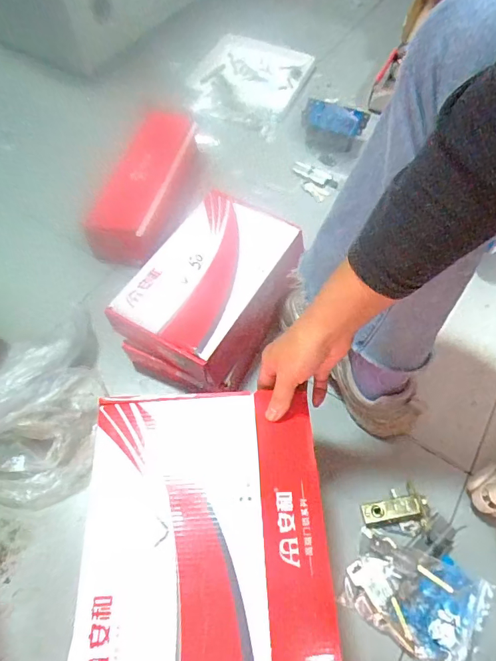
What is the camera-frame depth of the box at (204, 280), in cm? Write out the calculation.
Opposite edges: (246, 205), (162, 381)
Physical size across the line of sight ≈ 27.5 cm
Apparent size = √((246 - 162)² + (381 - 205)²) = 195 px
Focal length ≈ 440 px
Depth = focal length · physical size / apparent size = 440 · 27.5 / 195 = 62.1 cm
